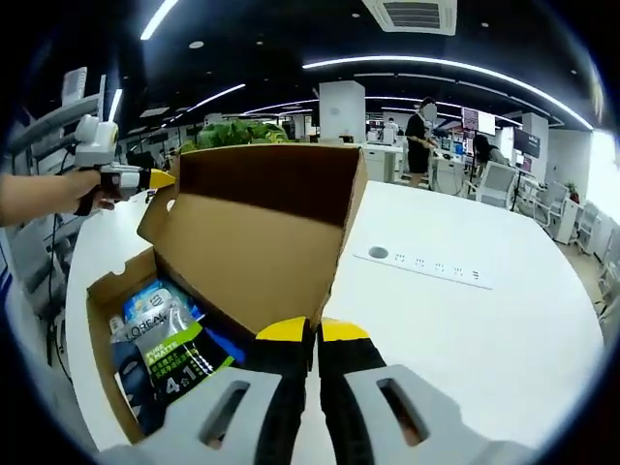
[request] Given the flush power strip at pixel (426, 264) and the point at (379, 103), return the one closer to the camera.
[reply] The flush power strip at pixel (426, 264)
[request] Out of the point at (393, 111) and the point at (322, 335), which one is the farther away?
[reply] The point at (393, 111)
[request] From where this photo was taken, how far away is the point at (359, 102) (feet)?
[reply] 15.6 feet
[request] Is the camera closer to the point at (166, 336) than to the point at (443, 98)? Write 1 for yes and 0 for no.
[reply] 1
[request] the camera and the point at (236, 163) less than 0.4 feet apart? Write 1 for yes and 0 for no.
[reply] 0
